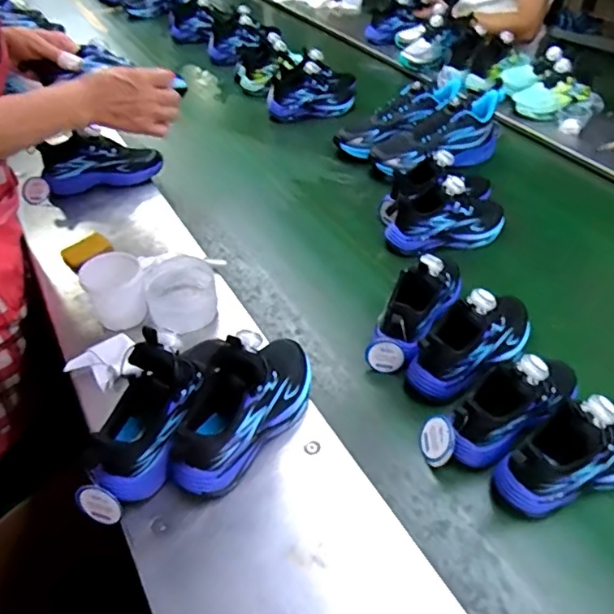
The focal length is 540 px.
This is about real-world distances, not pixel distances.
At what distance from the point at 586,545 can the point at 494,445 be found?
0.126 meters

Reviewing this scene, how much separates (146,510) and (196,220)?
0.538 m

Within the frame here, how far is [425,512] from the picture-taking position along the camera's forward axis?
563 mm

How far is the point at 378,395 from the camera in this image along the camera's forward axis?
0.689 m

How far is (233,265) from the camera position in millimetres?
853

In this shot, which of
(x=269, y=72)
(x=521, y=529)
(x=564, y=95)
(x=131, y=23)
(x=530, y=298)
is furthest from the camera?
(x=131, y=23)

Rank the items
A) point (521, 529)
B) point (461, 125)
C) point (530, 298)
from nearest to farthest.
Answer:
point (521, 529) → point (530, 298) → point (461, 125)

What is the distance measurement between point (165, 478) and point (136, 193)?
606 mm

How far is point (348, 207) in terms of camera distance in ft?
3.234

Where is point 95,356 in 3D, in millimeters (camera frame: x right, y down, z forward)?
(-268, 62, 682)

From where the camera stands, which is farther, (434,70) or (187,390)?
(434,70)

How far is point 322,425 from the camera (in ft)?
2.044

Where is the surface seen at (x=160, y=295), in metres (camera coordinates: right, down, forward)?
(-0.200, -0.016, 0.734)

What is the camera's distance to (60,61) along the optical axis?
729 mm

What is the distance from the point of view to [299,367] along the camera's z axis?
634 mm

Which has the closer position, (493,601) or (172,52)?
(493,601)

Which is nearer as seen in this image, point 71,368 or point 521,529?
point 521,529

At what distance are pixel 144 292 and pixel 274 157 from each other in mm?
505

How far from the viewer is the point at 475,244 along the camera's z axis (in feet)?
2.922

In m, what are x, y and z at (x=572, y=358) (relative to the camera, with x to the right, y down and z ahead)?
(0.359, 0.070, 0.724)

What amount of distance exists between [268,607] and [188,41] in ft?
5.398

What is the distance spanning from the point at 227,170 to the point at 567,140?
73.4 centimetres

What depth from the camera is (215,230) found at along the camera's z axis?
3.027 feet
